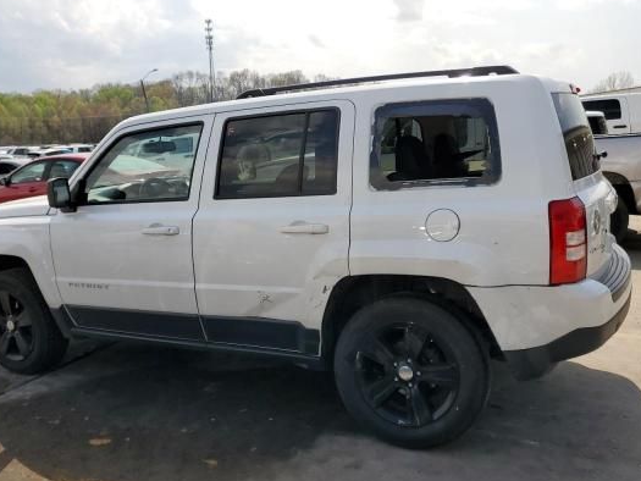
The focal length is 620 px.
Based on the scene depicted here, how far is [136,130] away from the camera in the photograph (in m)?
4.08

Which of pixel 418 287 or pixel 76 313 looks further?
pixel 76 313

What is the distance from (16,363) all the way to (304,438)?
2.53 metres

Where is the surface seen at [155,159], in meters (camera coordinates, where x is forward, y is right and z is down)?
(4.00, -1.07, -0.53)

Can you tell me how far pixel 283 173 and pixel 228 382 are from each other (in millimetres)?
1712

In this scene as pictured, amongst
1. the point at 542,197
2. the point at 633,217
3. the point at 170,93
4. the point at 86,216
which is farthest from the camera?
the point at 170,93

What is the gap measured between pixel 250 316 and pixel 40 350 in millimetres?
1972

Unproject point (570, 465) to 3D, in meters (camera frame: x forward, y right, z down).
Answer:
(3.16, 1.26, 1.14)

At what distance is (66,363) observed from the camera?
4.90 m

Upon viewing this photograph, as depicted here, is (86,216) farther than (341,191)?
Yes

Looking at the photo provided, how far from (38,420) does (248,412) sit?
136 centimetres

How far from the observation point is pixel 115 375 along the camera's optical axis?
15.1 feet

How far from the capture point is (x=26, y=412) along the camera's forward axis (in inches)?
159

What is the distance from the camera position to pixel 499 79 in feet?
10.1

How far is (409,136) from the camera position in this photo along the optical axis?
11.1ft

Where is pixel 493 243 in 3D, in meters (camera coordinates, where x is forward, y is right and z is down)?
(2.99, 0.82, 0.02)

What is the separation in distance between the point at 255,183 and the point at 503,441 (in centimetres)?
200

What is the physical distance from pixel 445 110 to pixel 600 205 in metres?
0.96

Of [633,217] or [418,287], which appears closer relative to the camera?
[418,287]

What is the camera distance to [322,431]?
11.9ft

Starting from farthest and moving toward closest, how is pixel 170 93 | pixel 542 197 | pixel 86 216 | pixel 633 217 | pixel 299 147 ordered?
pixel 170 93
pixel 633 217
pixel 86 216
pixel 299 147
pixel 542 197

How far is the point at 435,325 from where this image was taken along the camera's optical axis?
3201 mm

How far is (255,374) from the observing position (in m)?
4.52
